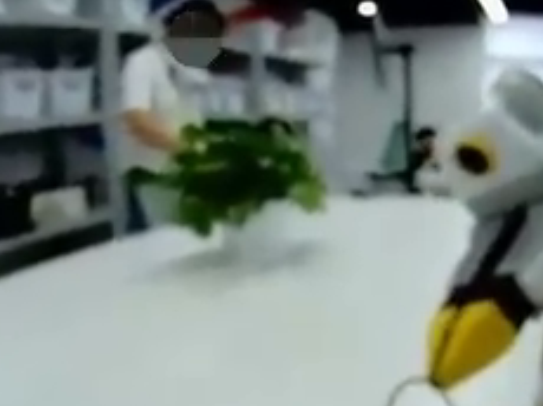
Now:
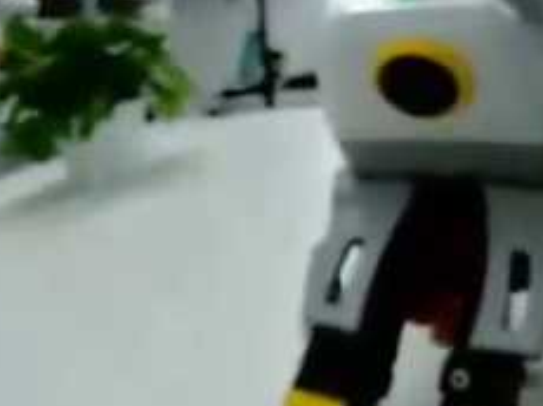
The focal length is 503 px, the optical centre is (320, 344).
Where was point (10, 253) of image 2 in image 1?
[176, 308]
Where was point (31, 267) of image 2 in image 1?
[191, 323]
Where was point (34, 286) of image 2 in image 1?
[192, 338]
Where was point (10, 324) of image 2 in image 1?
[175, 360]
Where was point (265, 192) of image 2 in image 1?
[361, 293]
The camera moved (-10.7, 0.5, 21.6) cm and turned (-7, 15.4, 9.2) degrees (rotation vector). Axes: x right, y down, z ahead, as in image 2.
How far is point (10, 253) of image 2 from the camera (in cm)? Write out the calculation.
Match in image 1: (176, 308)
Lens distortion: too large to triangulate
Estimated depth ≈ 46.8 cm
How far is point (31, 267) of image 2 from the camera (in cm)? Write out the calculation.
Match in image 1: (191, 323)
Lens distortion: too large to triangulate
Estimated depth ≈ 41.6 cm
